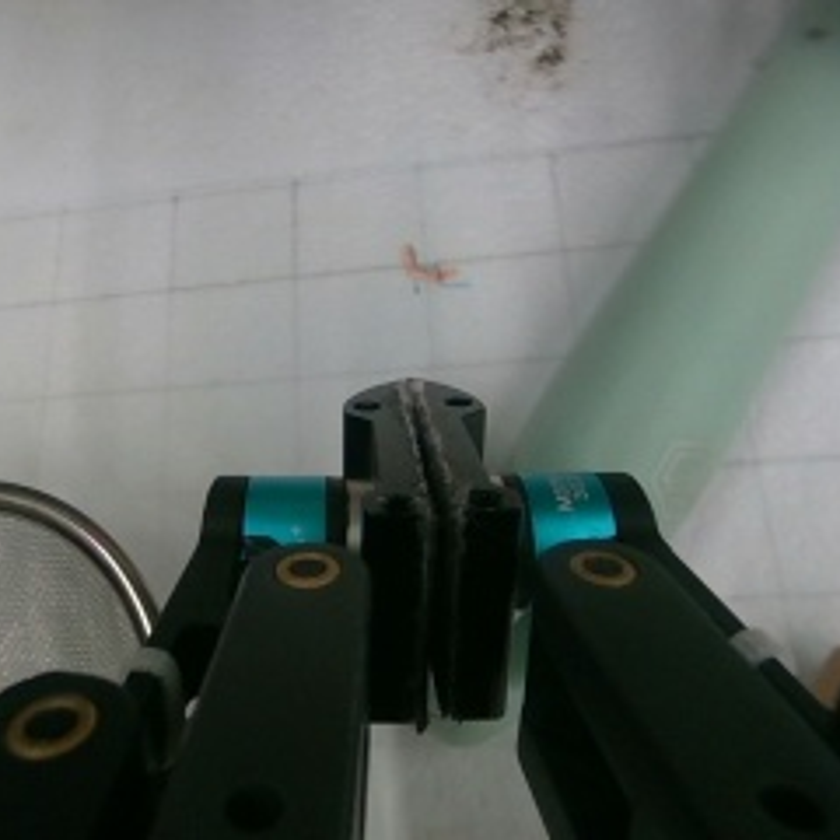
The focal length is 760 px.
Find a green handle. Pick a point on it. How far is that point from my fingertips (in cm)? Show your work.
Where the fingertips would meet: at (390, 462), depth ≈ 11.2 cm
Green handle: at (708, 330), depth ≈ 12.2 cm
Forward = object depth - fingertip depth = 12.2 - 11.2 = 1.0 cm
Right of the fingertips ≈ 5.2 cm
Down from the fingertips ≈ -2.1 cm
Total distance = √(forward² + right² + down²) = √(1.0² + 5.2² + (-2.1)²) = 5.7 cm
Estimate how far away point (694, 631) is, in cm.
6.1
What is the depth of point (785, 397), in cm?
11.8
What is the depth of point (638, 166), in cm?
13.4
